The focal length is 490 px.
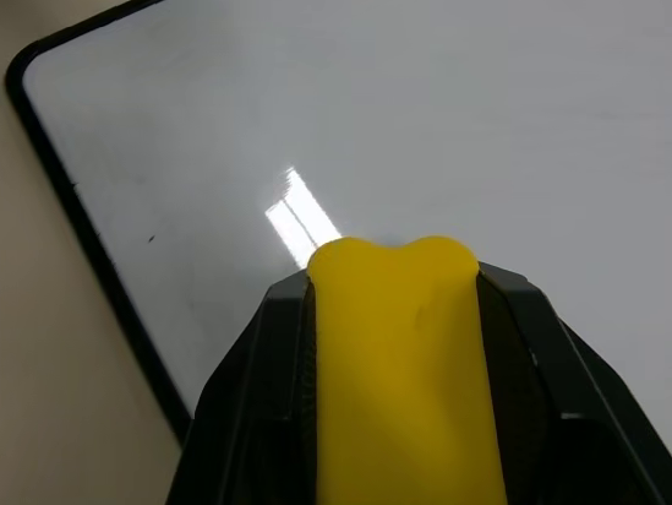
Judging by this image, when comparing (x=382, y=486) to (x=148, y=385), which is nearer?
(x=382, y=486)

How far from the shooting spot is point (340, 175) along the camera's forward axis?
0.12m

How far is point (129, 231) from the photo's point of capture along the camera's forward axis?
112mm

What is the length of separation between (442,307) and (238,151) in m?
0.07

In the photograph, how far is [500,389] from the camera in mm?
75

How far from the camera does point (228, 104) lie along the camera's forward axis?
0.408ft

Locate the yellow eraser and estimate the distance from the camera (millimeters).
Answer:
(400,364), 80 millimeters

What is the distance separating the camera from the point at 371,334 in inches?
3.28

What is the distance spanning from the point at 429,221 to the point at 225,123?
5.7cm

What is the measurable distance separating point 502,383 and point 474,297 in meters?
0.02

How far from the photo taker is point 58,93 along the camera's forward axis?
0.12 meters

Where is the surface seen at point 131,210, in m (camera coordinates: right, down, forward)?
(-0.048, -0.010, 0.114)

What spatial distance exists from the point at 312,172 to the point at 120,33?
2.67 inches

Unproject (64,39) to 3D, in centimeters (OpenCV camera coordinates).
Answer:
(-7.4, -5.8, 13.0)

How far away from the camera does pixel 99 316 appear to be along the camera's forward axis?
0.352 ft

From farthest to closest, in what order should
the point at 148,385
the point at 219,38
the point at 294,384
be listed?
the point at 219,38 → the point at 148,385 → the point at 294,384

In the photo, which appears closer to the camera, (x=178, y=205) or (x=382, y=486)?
(x=382, y=486)

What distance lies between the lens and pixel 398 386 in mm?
78
